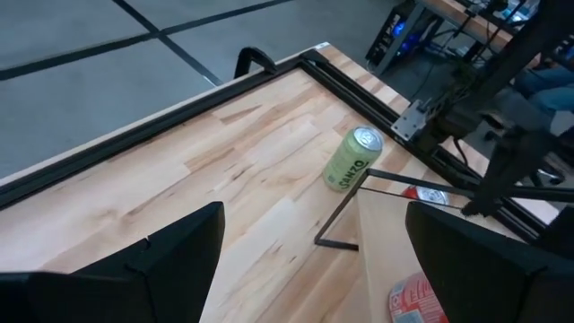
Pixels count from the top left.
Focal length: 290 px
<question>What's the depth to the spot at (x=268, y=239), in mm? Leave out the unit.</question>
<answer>453</answer>
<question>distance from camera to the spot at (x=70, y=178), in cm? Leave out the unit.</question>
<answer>41.0</answer>
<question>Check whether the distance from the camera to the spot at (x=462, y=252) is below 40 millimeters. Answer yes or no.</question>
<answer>no</answer>
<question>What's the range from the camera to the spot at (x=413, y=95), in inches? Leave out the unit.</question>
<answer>97.3</answer>
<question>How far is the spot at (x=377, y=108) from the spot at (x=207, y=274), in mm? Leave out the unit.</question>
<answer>721</answer>
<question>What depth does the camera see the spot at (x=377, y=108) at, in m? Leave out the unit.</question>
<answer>0.742</answer>
